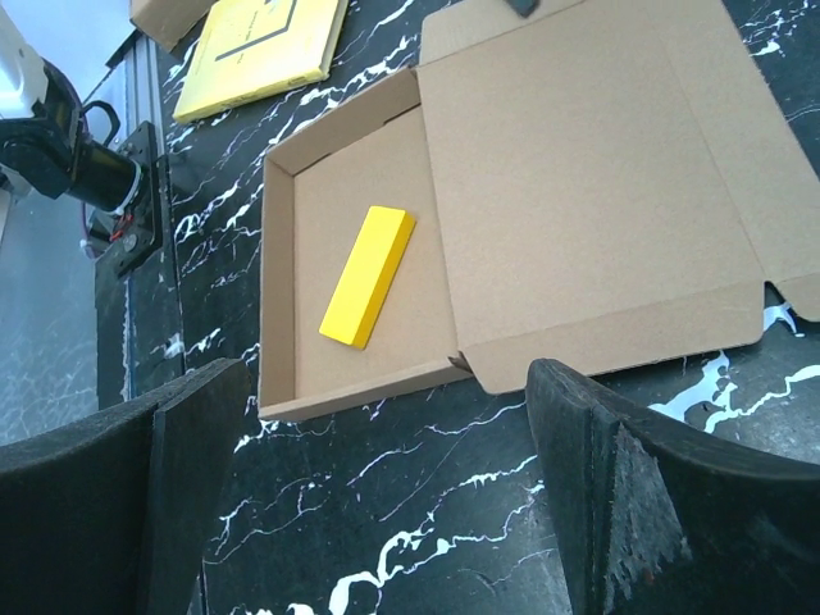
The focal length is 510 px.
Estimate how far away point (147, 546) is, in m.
0.094
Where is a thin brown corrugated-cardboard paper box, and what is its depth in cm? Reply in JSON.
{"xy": [163, 19], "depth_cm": 59.6}
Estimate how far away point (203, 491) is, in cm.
11.9
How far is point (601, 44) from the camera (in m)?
0.267
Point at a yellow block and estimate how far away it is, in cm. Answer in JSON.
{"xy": [363, 287], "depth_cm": 30.1}
